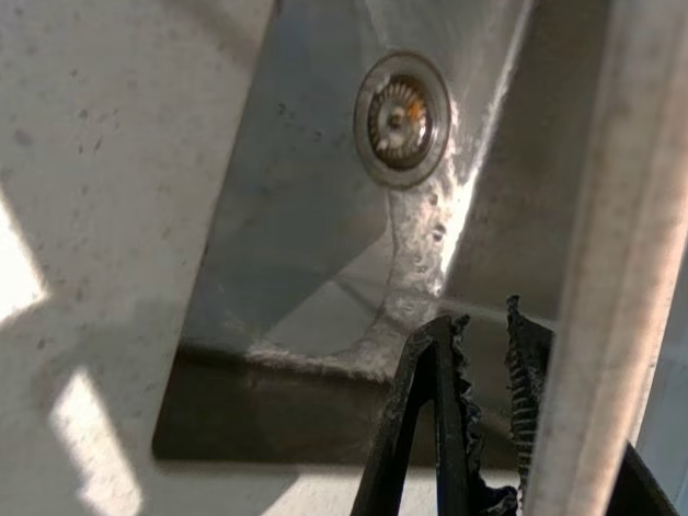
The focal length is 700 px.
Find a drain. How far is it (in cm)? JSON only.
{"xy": [401, 101], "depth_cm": 63.6}
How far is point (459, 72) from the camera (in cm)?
66.8
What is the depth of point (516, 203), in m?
0.67
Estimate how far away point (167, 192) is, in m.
0.27
